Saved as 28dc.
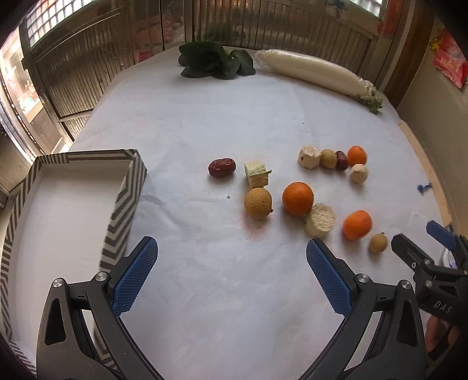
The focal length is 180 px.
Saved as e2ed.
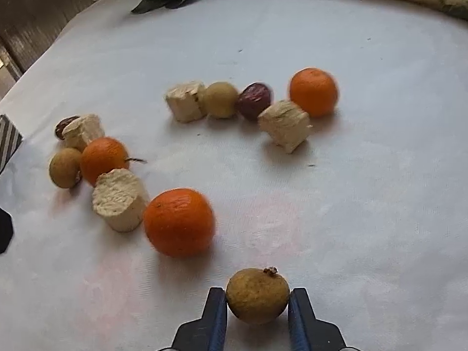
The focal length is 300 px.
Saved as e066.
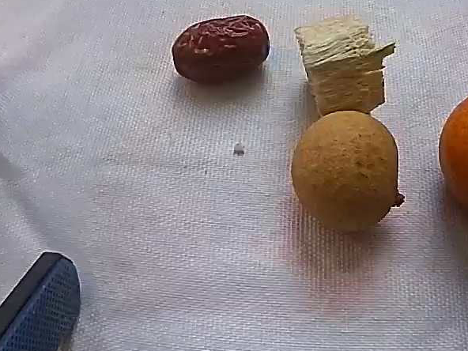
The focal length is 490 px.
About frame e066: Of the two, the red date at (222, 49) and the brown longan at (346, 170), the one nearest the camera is the brown longan.
